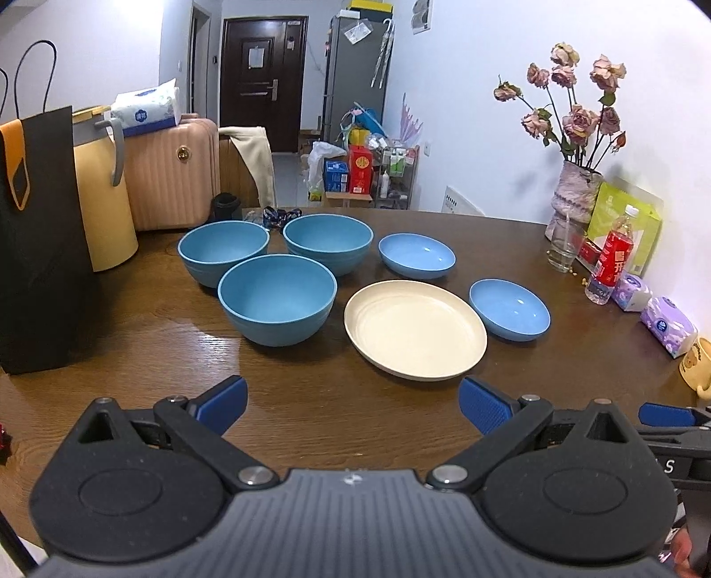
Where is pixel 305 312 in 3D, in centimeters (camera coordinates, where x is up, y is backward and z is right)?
(-2.1, -46.3, -6.8)

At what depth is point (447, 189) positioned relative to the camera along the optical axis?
171.9cm

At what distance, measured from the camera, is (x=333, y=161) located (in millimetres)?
2252

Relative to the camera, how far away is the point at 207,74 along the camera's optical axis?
3293 millimetres

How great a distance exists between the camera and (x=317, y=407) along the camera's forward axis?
0.353 m

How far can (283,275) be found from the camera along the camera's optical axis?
18.51 inches

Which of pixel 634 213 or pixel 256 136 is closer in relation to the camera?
pixel 634 213

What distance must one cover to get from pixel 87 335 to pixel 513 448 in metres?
0.545

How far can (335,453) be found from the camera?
1.007 ft

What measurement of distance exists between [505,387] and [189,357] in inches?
16.19

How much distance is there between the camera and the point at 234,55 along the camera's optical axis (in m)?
3.548

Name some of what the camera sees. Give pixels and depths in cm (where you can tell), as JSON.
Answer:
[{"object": "black paper bag", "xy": [40, 240]}, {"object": "desk", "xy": [178, 325], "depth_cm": 43.2}]

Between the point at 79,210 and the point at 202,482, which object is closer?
the point at 202,482

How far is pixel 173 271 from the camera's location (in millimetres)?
539

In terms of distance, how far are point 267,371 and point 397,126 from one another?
8.704ft

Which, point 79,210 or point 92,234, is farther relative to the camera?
point 92,234

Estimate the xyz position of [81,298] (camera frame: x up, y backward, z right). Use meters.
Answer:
(-0.001, -0.431, -0.469)

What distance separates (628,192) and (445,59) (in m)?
1.485
